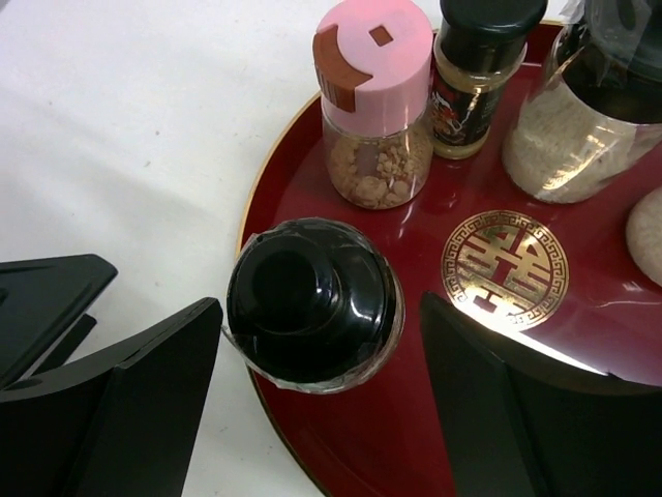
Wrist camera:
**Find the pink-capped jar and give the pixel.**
column 374, row 104

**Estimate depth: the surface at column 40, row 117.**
12.2 inches

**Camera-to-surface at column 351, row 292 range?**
4.8 inches

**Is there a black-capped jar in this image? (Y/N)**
Y

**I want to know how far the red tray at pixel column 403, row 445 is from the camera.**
8.5 inches

